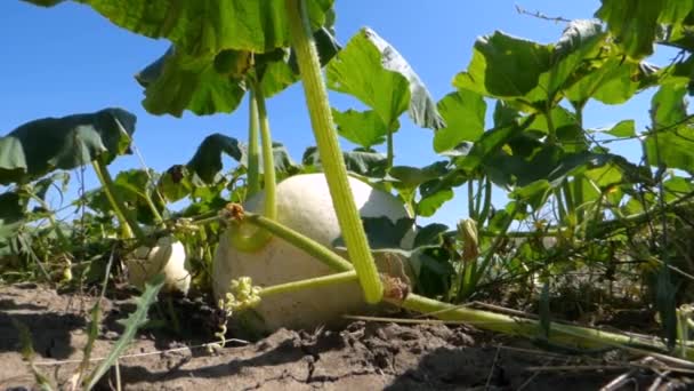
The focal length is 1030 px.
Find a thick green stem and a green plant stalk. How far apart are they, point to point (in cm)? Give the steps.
Thick green stem: pixel (529, 326), depth ~ 99.7 cm
Green plant stalk: pixel (268, 180), depth ~ 123.2 cm
Offset across the image ~ 30.6 cm
Depth offset = 123.2 - 99.7 = 23.5 cm
Straight-line distance = sqrt(offset across the image**2 + depth offset**2) = sqrt(30.6**2 + 23.5**2) = 38.6 cm
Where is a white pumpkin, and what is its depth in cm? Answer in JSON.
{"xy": [300, 265], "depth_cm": 119.9}
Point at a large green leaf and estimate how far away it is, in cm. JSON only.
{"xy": [219, 78], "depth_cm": 148.0}
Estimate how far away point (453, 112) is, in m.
1.403
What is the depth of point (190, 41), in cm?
122.5
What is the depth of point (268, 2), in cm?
121.8
